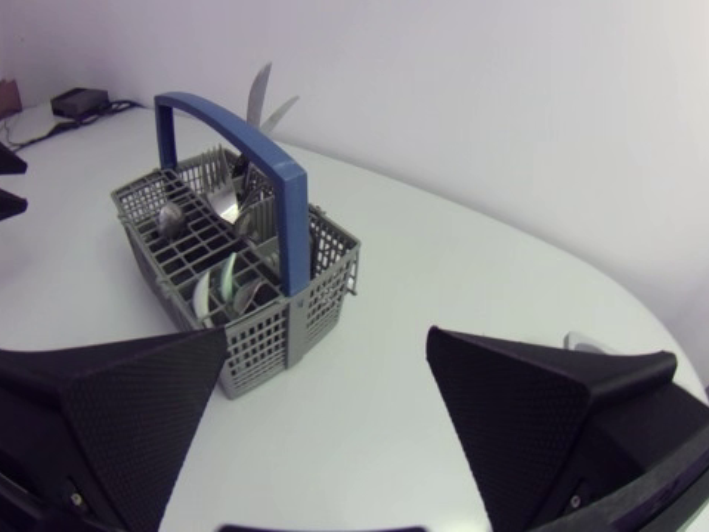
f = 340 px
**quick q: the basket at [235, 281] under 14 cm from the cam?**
No.

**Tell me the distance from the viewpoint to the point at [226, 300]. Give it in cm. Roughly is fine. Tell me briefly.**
Maybe 22 cm.

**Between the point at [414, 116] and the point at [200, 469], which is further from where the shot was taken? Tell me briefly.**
Farther: the point at [414, 116]

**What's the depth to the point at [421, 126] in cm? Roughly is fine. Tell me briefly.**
53 cm or so.

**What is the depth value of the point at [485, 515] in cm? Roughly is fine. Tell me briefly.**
Roughly 23 cm from the viewpoint.

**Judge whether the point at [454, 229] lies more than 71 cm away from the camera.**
No.

